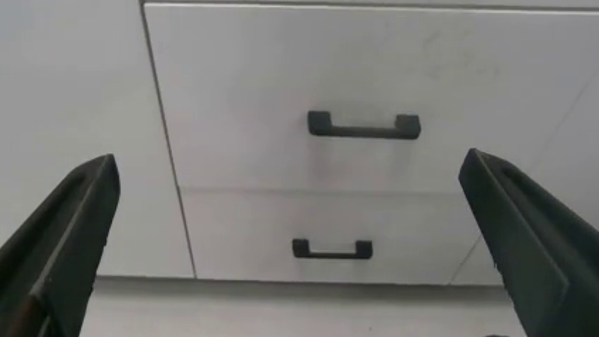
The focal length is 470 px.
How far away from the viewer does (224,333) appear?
730mm

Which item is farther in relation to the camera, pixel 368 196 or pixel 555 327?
pixel 368 196

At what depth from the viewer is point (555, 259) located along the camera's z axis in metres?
0.095

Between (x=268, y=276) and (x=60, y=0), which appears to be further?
(x=268, y=276)

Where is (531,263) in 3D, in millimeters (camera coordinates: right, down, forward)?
(49, 20, 101)

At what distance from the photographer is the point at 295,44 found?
391mm

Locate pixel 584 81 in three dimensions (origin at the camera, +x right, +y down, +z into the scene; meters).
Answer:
(0.249, -0.075, 0.427)

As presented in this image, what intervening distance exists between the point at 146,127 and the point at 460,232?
405 millimetres

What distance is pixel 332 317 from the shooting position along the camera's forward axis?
758 mm

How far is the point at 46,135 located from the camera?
18.07 inches

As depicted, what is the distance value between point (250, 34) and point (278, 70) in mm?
43

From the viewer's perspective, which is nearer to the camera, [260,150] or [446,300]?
[260,150]

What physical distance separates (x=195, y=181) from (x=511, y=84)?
0.330 metres

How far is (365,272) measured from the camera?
26.80 inches

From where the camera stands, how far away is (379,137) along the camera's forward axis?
1.492 ft

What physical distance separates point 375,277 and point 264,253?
6.85 inches

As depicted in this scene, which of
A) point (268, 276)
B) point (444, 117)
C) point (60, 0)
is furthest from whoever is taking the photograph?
point (268, 276)

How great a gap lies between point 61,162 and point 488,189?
484 mm

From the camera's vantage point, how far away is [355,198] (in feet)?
1.798

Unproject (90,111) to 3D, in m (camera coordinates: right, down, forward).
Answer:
(-0.203, -0.056, 0.438)

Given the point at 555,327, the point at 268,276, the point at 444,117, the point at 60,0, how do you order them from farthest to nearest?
the point at 268,276, the point at 444,117, the point at 60,0, the point at 555,327

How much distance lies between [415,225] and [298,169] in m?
0.179

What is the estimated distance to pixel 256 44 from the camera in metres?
0.390
